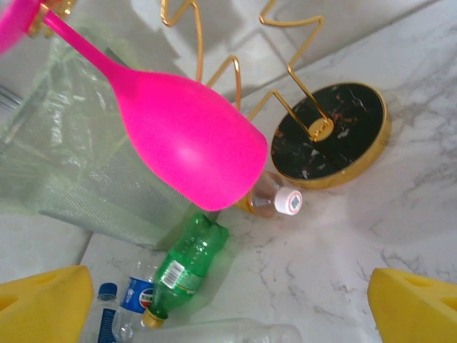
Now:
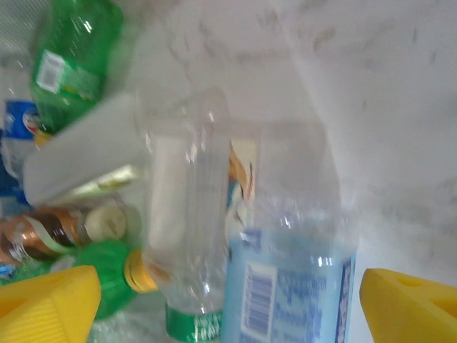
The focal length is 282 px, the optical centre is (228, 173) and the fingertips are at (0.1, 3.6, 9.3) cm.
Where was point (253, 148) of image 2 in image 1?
out of view
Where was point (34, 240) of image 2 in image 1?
out of view
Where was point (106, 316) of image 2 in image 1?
out of view
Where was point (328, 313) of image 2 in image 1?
out of view
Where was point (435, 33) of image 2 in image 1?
out of view
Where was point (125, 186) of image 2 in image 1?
out of view
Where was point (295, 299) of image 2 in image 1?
out of view
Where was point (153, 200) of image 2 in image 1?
out of view
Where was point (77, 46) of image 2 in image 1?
[195, 258]
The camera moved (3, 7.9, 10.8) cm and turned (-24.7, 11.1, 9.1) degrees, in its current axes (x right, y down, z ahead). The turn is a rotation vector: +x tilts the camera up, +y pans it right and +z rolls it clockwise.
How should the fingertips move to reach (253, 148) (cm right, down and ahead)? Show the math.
Same point in image 1: out of view, so can't triangulate
Estimated depth ≈ 16.6 cm
Right of the camera = (x − centre x) × depth / focal length = (253 − 228) × 16.6 / 282 = 1.5 cm
Down from the camera = (y − centre y) × depth / focal length = (148 − 173) × 16.6 / 282 = -1.5 cm
Offset = (right, down, depth) − fingertips = (1.5, -1.5, 16.6) − (0.1, 3.6, 9.3) = (1.4, -5.1, 7.3) cm
If I closed now, would that point be between the fingertips? no
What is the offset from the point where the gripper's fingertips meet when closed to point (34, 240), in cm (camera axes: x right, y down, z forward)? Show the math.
Same point in image 1: out of view, so can't triangulate
Estimated depth ≈ 24.6 cm
Right of the camera ≈ -17.1 cm
Down from the camera ≈ 5.9 cm
Offset = (right, down, depth) − fingertips = (-17.1, 5.9, 24.6) − (0.1, 3.6, 9.3) = (-17.2, 2.3, 15.3) cm
If I closed now, would that point be between the fingertips? no
